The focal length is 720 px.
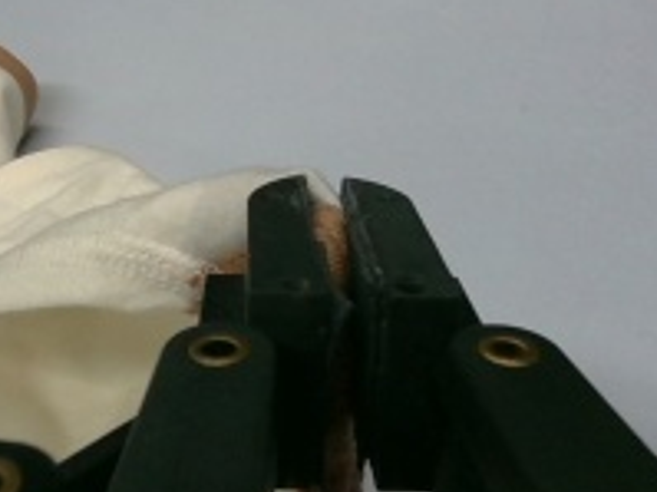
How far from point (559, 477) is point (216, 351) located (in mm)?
34

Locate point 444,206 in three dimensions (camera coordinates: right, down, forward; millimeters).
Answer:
(40, -14, 258)

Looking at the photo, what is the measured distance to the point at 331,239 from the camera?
0.327 ft

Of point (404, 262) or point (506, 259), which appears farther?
point (506, 259)

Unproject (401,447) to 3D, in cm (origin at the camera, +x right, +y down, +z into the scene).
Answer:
(0.8, 2.2, 8.2)

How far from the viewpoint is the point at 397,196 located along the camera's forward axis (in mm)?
107

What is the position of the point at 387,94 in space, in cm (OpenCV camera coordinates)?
(2.4, -6.4, 30.1)

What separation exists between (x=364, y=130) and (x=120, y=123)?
10.8 centimetres

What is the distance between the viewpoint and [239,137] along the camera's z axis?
0.964 feet

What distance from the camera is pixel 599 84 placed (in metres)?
0.29

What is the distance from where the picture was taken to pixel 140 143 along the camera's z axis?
29.7 centimetres

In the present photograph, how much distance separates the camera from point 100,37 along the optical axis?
1.165 feet

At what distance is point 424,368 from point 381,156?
0.20m

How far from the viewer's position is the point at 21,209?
23.6 cm

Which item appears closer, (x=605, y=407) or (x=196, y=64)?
(x=605, y=407)

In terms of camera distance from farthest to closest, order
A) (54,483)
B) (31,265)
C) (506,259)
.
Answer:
(506,259), (31,265), (54,483)

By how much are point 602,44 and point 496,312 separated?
0.14m

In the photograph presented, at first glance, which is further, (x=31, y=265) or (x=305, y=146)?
(x=305, y=146)

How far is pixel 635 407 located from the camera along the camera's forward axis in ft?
0.68

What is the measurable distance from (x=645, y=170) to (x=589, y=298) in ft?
0.20

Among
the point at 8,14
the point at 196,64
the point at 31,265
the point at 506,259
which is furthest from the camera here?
the point at 8,14

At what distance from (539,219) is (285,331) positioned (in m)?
0.19

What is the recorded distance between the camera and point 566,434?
0.204 feet
